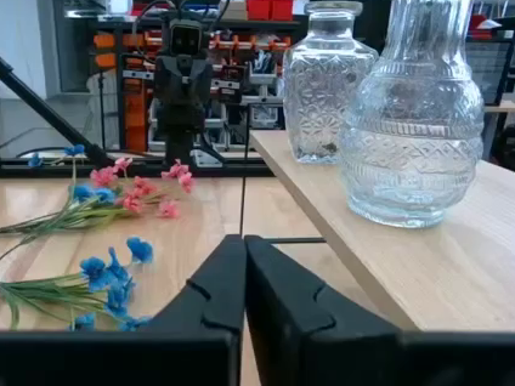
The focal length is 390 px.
Can you tell me if the blue blossom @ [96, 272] is right or left of the vase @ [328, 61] in this shot? Left.
in the picture, is the vase down or up relative to the blue blossom? Up.
